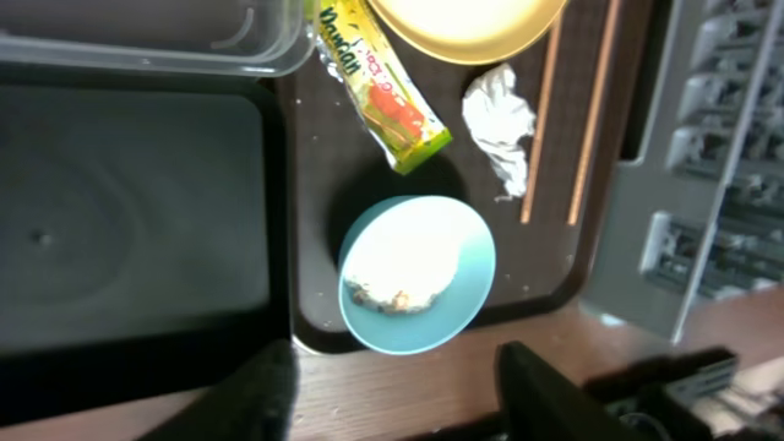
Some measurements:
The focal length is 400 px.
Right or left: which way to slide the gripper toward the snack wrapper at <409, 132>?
right
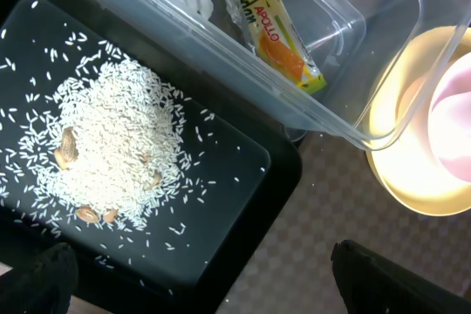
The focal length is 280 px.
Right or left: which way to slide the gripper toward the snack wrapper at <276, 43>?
right
